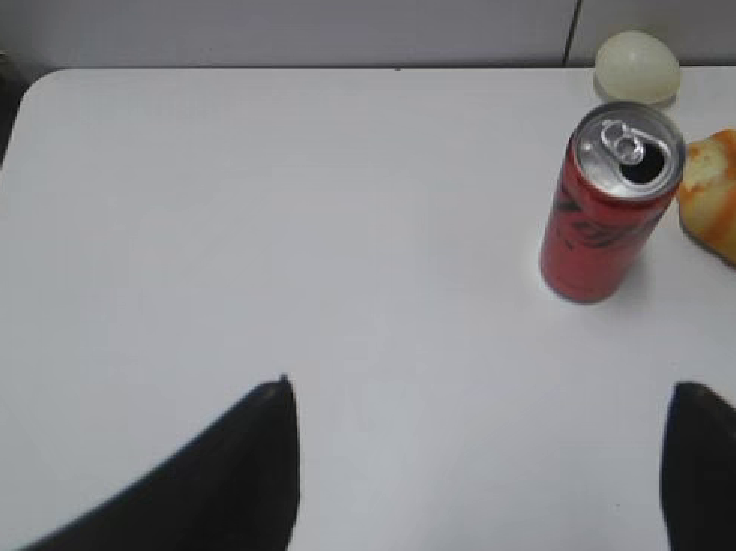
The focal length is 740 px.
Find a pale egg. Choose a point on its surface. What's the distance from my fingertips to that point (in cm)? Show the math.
Where the fingertips would meet: pixel (478, 434), depth: about 12.0 cm
Pale egg: pixel (636, 68), depth: about 49.6 cm
Ahead = object depth - fingertip depth = 49.6 - 12.0 = 37.6 cm
Right of the fingertips: about 11.3 cm
Down from the fingertips: about -14.7 cm
Distance = sqrt(ahead^2 + right^2 + down^2) = sqrt(37.6^2 + 11.3^2 + (-14.7)^2) = 41.9 cm
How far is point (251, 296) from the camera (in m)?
0.459
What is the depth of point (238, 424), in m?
0.101
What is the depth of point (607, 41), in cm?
51.1
